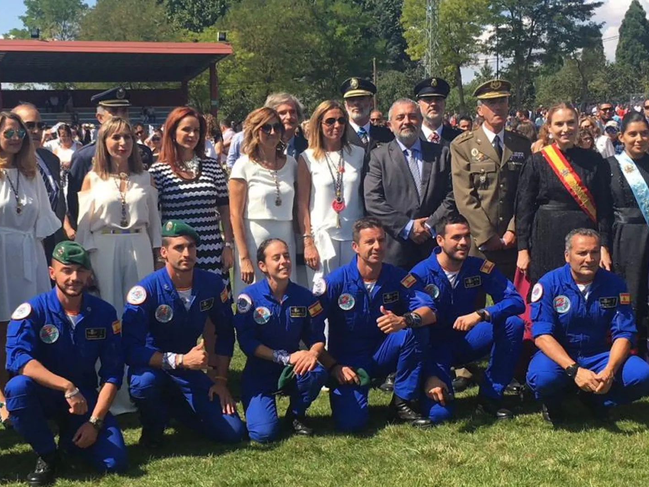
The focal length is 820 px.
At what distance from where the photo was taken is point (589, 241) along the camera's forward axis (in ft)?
16.0

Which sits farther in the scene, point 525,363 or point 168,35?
point 168,35

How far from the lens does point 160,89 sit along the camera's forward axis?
35408mm

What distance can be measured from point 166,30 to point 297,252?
144 ft

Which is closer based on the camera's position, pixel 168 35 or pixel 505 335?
pixel 505 335

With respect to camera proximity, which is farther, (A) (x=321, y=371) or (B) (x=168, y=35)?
(B) (x=168, y=35)

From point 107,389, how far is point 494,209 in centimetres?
285

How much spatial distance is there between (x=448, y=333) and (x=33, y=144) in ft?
9.46

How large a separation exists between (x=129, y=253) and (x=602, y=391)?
2976mm

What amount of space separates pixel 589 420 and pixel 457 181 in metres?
1.80

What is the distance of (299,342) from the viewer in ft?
17.6

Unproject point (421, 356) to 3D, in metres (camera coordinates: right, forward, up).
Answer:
(0.59, 5.02, -0.69)

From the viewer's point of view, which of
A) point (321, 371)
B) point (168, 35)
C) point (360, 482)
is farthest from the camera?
point (168, 35)

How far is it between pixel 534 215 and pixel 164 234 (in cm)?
244

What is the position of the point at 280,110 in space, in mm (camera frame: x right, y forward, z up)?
(-314, 5856, 957)

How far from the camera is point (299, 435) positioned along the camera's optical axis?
4863 millimetres

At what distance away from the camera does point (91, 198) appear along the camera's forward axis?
199 inches

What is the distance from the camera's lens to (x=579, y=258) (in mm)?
4878

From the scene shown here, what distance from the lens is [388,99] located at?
46.4m

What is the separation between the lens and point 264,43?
41.4 meters

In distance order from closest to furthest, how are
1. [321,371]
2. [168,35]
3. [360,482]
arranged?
[360,482]
[321,371]
[168,35]

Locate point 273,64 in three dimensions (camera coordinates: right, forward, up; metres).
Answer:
(-2.58, 41.69, 9.16)

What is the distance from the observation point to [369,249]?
5.02 meters
